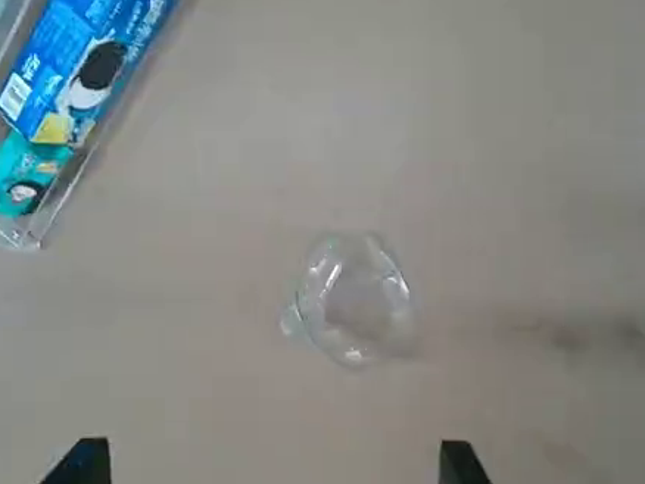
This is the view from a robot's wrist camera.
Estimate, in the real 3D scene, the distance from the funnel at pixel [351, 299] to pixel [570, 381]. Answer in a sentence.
It comes to 191 millimeters.

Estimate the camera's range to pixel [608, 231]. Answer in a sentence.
It's about 438 millimeters away.

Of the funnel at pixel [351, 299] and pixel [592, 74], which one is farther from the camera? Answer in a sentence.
That's the funnel at pixel [351, 299].

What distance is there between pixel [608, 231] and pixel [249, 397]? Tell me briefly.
Around 346 millimeters.

